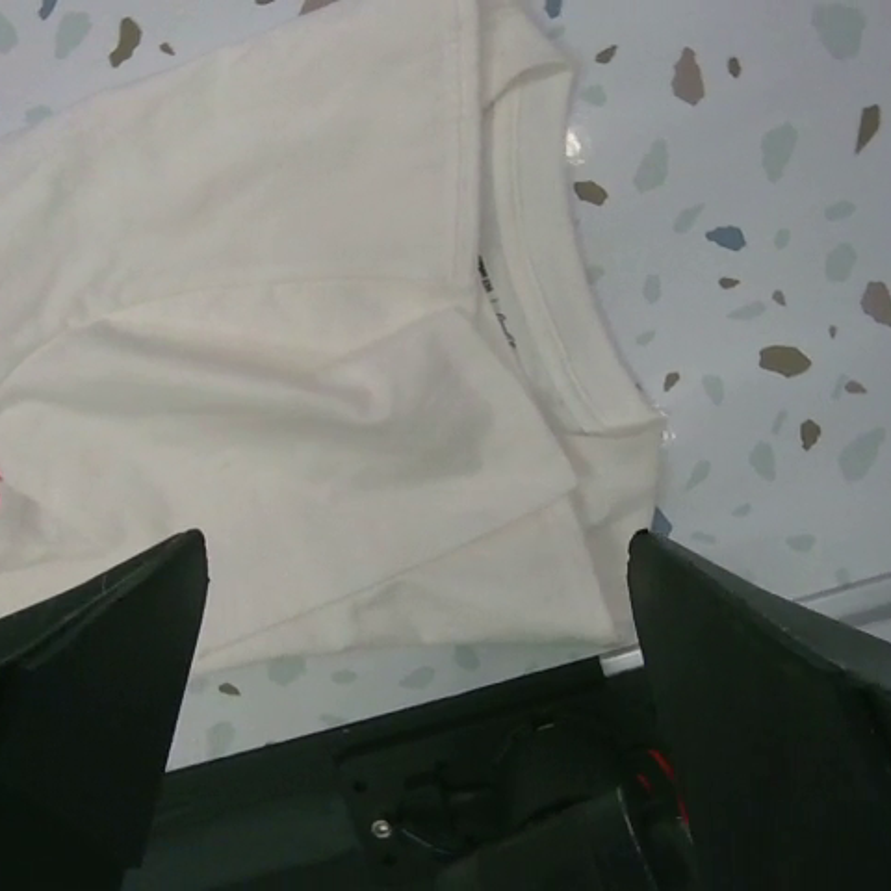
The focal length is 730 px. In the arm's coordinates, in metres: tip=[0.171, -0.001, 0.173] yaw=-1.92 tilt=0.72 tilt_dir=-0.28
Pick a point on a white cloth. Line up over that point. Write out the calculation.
White cloth: pixel (190, 305)
Where the gripper would land: (442, 438)
Error right in the picture ≈ -0.107 m
Error up in the picture ≈ 0.057 m
Picture right, in the arm's axes = (cos(yaw), sin(yaw)) = (cos(-1.92), sin(-1.92)) = (-0.342, -0.940)
Picture up, in the arm's axes = (-sin(yaw), cos(yaw)) = (0.940, -0.342)
Move = error right × picture right + error up × picture up = -0.107 × (-0.342, -0.940) + 0.057 × (0.940, -0.342) = (0.090, 0.081) m
New position = tip + move = (0.171, -0.001) + (0.090, 0.081) = (0.261, 0.080) m
Length of the move = √(0.090² + 0.081²) = 0.121 m
Lined up before the move (within 0.02 m)? 0.121 ≥ 0.02, so no
